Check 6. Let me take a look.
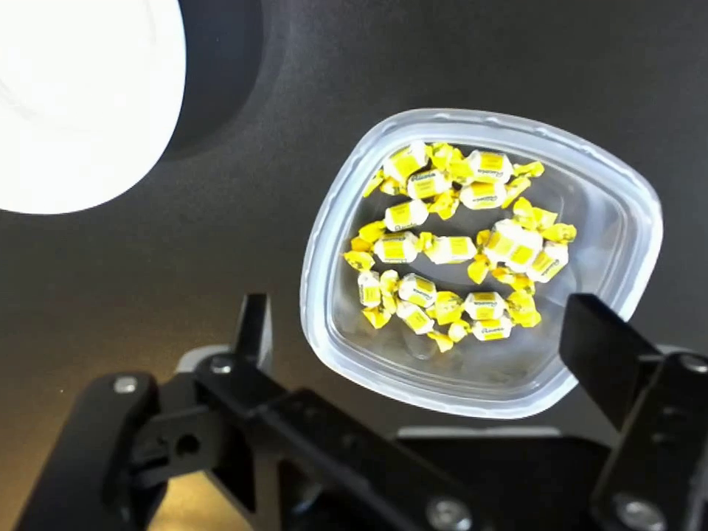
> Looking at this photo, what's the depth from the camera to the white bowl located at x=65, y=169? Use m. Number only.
0.275
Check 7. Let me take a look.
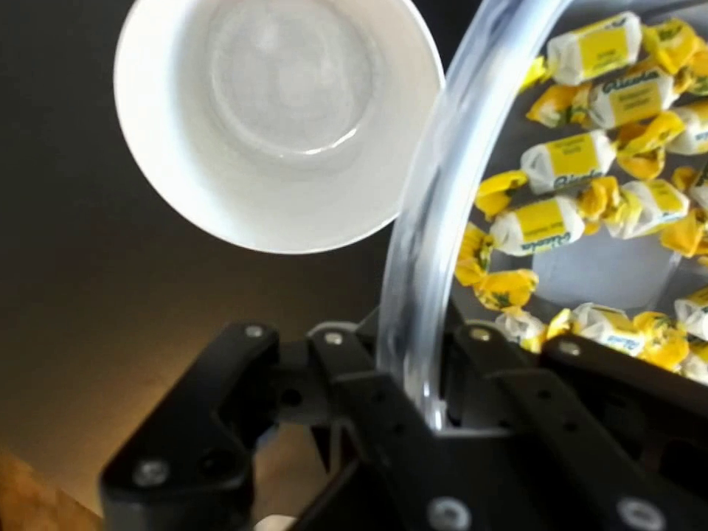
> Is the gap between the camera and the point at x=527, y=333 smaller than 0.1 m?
nope
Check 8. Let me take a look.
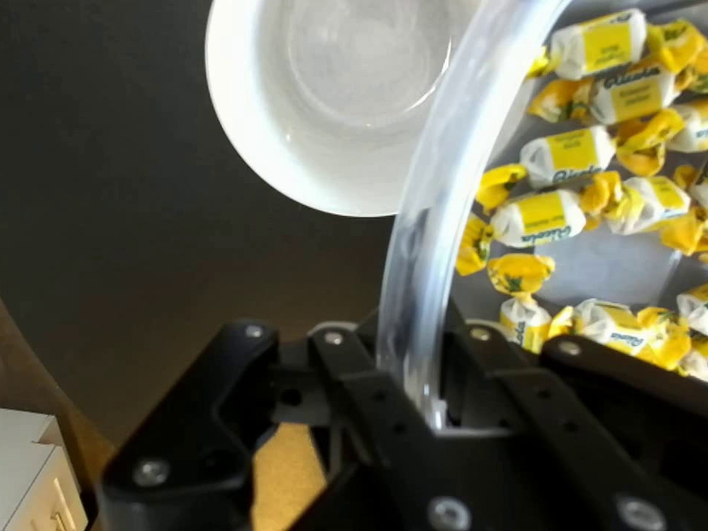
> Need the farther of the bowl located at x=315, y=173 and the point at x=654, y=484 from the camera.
bowl located at x=315, y=173
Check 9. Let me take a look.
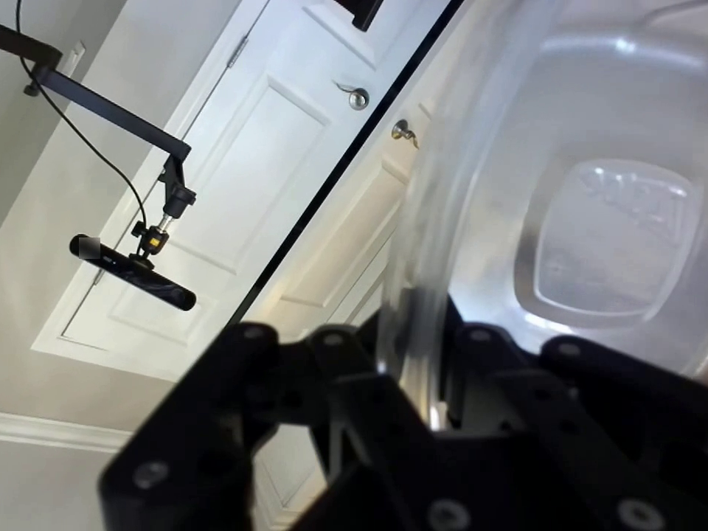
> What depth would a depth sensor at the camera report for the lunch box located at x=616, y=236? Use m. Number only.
0.207
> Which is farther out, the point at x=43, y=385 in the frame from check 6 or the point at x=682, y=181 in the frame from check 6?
point at x=43, y=385 in the frame from check 6
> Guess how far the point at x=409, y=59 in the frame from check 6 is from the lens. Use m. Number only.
0.297
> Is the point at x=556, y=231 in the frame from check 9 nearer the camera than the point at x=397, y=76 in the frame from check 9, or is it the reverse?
point at x=556, y=231 in the frame from check 9
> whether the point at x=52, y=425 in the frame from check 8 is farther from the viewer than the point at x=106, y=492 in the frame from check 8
yep
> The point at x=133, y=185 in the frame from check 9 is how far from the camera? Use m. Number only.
1.380
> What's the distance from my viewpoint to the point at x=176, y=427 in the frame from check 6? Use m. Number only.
0.109
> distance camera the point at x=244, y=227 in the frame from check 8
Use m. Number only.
0.422
